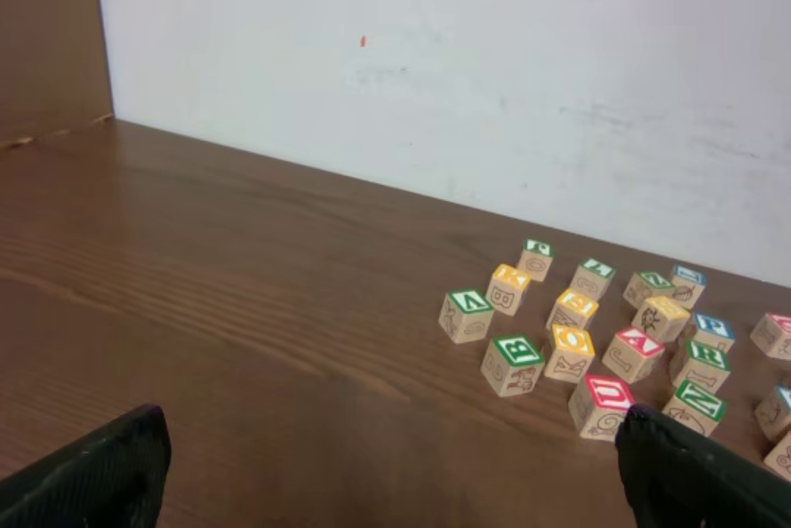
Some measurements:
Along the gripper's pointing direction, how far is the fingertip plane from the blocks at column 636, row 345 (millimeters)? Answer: 233 mm
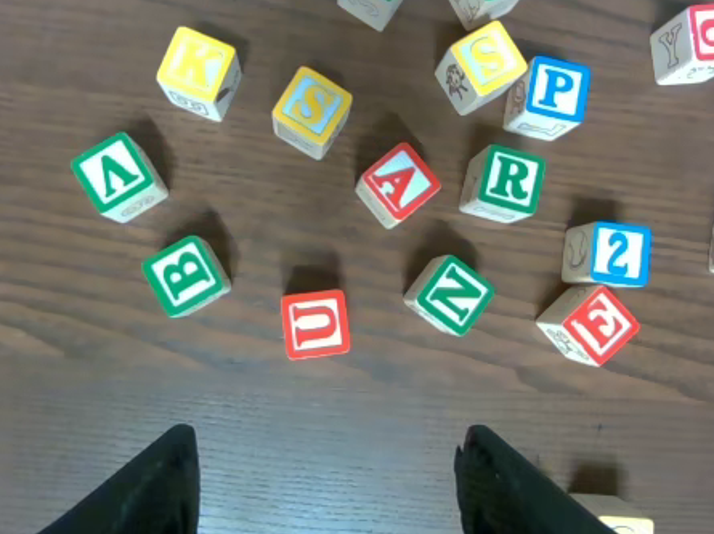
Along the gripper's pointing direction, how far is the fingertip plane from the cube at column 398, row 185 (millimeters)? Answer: 175 mm
